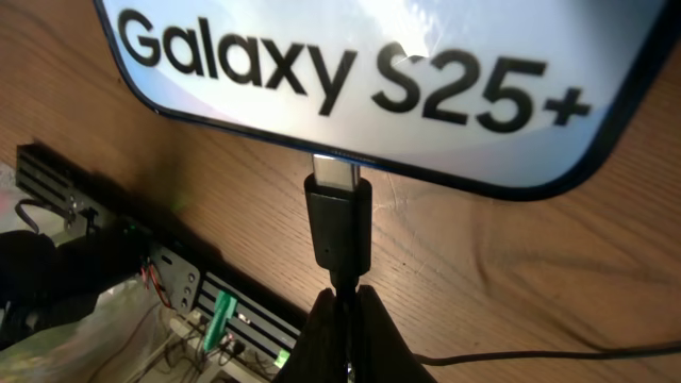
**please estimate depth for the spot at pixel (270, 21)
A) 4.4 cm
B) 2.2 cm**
A) 4.4 cm

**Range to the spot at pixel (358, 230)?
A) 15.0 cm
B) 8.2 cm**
B) 8.2 cm

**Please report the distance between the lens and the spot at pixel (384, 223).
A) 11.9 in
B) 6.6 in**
A) 11.9 in

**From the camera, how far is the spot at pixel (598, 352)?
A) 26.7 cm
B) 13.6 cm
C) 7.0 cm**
A) 26.7 cm

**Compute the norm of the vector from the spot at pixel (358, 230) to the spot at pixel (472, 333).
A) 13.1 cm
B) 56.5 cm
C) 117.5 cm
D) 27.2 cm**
D) 27.2 cm

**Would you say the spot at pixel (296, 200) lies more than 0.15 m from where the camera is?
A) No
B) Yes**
B) Yes

